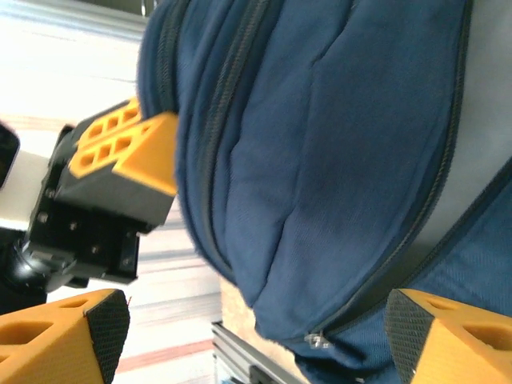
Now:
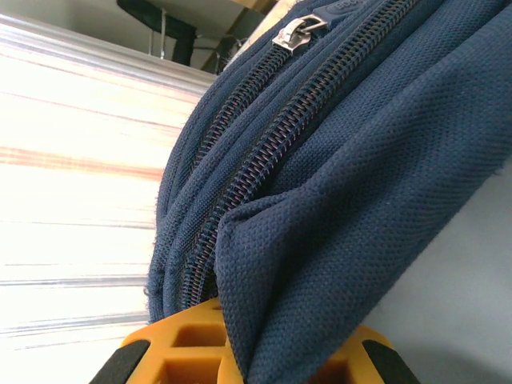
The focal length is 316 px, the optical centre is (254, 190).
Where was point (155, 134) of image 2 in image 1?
hidden
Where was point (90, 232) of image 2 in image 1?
hidden
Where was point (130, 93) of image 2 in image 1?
[122, 55]
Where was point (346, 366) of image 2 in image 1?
on the gripper
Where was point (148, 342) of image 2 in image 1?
on the gripper
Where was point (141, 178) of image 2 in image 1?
hidden
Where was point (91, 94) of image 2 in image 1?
[86, 59]
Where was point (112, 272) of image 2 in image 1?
hidden
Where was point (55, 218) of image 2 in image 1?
hidden
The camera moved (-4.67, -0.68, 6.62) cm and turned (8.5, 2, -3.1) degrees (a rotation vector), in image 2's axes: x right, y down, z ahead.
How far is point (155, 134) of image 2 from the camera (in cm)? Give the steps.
Same point in image 1: hidden, so can't triangulate
Depth by eye ≈ 71.2 cm
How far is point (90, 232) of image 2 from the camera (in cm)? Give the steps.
Same point in image 1: hidden, so can't triangulate
Depth by eye ≈ 60.9 cm
